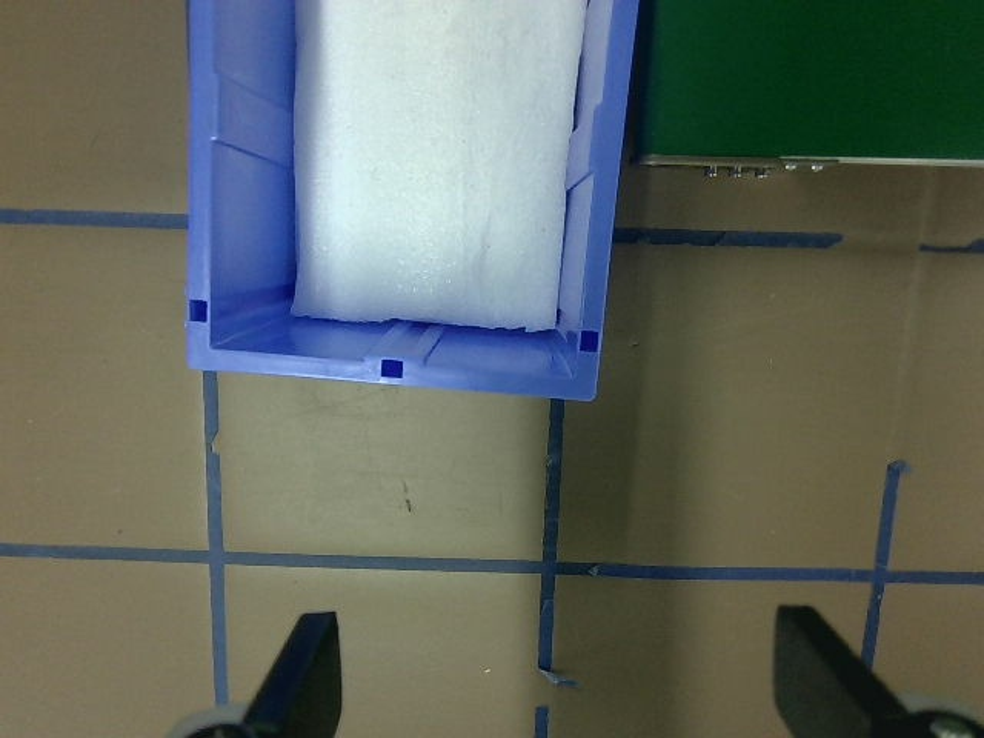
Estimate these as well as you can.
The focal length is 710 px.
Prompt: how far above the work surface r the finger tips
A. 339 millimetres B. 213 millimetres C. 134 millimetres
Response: A. 339 millimetres

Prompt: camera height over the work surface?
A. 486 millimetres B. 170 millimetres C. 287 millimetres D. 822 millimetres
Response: A. 486 millimetres

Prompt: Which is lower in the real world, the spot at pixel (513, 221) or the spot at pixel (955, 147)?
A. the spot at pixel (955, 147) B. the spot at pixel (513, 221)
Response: B. the spot at pixel (513, 221)

